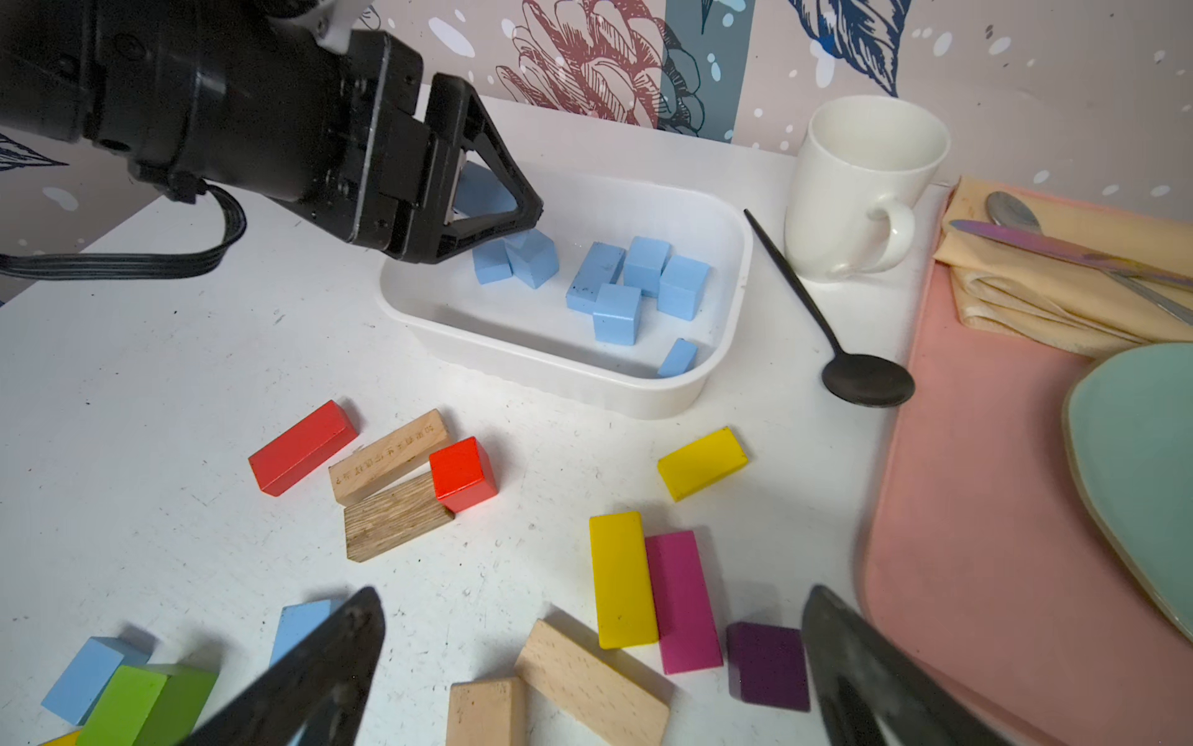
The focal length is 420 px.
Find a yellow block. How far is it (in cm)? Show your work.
Pixel: (627, 625)
Edge pixels: (595, 584), (649, 576)
Size in the image = sqrt((649 - 595)**2 + (584 - 576)**2) = 55 px
True size ~ 2.8 cm
Depth = focal length * true size / size in the image = 420 * 2.8 / 55 = 21.4 cm
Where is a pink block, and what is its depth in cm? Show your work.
Pixel: (690, 646)
Edge pixels: (655, 606), (708, 598)
Size in the image = sqrt((708 - 655)**2 + (606 - 598)**2) = 54 px
True size ~ 2.8 cm
Depth = focal length * true size / size in the image = 420 * 2.8 / 54 = 21.8 cm
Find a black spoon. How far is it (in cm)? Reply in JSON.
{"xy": [863, 379], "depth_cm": 26.9}
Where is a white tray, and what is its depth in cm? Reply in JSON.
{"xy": [611, 211], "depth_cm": 34.1}
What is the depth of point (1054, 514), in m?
0.234
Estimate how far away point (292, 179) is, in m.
0.148
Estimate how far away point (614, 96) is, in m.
0.491
